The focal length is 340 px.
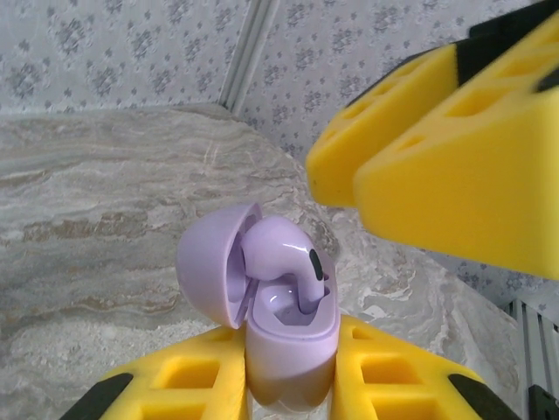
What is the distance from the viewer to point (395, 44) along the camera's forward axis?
61.7cm

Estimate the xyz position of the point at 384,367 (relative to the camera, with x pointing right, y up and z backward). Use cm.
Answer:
(2.0, -3.2, -6.9)

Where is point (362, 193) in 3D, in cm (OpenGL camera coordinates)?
(1.7, 0.4, -7.3)

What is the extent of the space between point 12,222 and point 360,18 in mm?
629

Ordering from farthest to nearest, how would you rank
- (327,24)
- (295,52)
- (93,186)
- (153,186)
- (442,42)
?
(295,52)
(327,24)
(442,42)
(153,186)
(93,186)

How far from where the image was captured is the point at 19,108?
1.553 feet

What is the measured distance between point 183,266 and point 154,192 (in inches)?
15.79

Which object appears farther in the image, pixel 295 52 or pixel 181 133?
pixel 295 52

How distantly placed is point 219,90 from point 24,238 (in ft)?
1.892

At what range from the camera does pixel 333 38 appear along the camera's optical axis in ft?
2.203

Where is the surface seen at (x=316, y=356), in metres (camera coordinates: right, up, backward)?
(0.006, -0.028, -0.067)

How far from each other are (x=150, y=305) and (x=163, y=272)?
43 mm

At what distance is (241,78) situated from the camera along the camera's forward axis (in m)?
0.788

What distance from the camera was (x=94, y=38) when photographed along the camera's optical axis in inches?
19.64

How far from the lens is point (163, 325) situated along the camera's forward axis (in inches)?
12.12

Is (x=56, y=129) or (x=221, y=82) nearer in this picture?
(x=56, y=129)

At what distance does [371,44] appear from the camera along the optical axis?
638mm

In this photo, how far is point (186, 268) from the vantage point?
0.071 m

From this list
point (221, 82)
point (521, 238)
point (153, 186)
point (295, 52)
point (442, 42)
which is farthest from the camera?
point (221, 82)

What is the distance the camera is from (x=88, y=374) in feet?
0.829

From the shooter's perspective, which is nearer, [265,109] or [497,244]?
[497,244]

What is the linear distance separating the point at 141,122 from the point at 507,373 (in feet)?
2.151

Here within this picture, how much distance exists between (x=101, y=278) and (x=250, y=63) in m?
0.608
